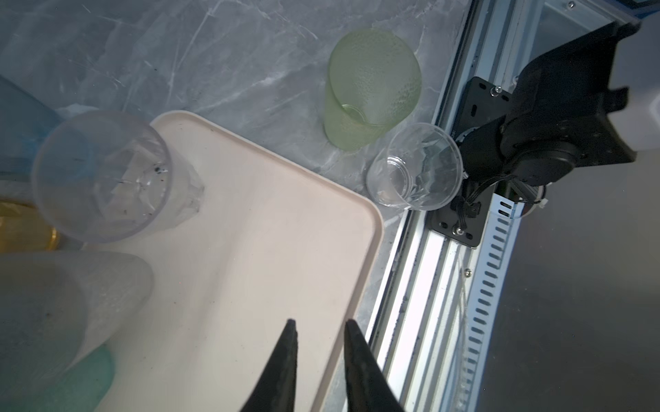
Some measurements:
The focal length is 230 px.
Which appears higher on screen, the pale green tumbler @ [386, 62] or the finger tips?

The pale green tumbler @ [386, 62].

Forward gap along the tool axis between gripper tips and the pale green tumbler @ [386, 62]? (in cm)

Approx. 17.9 cm.

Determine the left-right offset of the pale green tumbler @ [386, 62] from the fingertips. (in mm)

Right: 61 mm.

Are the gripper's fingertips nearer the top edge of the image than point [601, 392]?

Yes.

